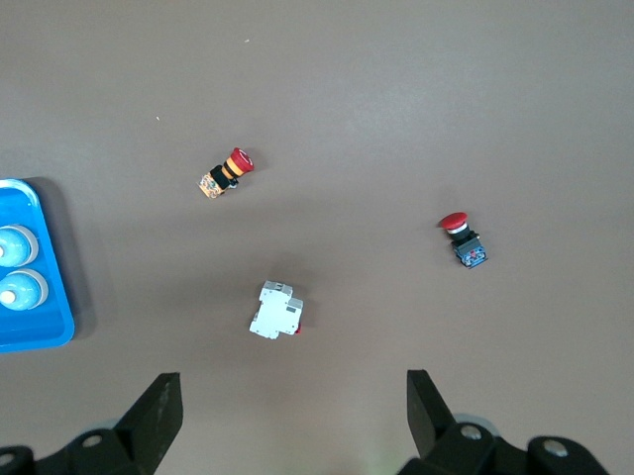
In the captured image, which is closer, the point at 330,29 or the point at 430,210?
the point at 330,29

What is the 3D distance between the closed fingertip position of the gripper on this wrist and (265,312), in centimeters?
41.6

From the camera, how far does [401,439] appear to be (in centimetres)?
65.3

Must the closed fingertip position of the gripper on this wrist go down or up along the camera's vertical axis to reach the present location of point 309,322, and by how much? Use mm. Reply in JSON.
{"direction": "down", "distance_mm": 72}

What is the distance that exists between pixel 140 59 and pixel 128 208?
213 millimetres

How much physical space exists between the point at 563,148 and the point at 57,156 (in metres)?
0.73

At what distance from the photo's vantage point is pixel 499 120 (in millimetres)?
534

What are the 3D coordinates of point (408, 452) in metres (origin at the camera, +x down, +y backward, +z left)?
(0.371, -0.659, -0.155)

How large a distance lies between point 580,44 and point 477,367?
0.49 meters

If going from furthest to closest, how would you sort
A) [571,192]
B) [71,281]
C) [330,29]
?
1. [71,281]
2. [571,192]
3. [330,29]

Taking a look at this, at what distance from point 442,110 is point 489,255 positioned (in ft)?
0.74

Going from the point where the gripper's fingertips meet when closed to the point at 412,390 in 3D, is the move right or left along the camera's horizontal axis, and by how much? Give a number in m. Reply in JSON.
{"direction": "right", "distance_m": 0.045}

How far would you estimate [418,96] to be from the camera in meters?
0.53

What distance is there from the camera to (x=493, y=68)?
1.703 feet

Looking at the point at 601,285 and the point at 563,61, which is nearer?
the point at 563,61

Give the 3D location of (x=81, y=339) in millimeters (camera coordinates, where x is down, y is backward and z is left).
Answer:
(167, -628, 393)

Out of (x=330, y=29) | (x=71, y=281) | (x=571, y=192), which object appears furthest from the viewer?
(x=71, y=281)

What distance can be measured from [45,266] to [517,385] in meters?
0.78

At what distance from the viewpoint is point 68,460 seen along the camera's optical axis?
97mm

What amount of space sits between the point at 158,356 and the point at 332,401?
297 mm

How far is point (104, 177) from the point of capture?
22.35 inches

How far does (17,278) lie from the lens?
56.9 cm

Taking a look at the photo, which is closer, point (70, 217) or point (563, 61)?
point (563, 61)

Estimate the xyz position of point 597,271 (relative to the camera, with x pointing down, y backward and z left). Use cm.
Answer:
(5.0, -57.8, -42.4)

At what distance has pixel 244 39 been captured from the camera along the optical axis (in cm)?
52.0

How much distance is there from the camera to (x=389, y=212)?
22.35 inches

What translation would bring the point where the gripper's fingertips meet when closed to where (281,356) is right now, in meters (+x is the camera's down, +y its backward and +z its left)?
(0.133, -0.461, 0.050)
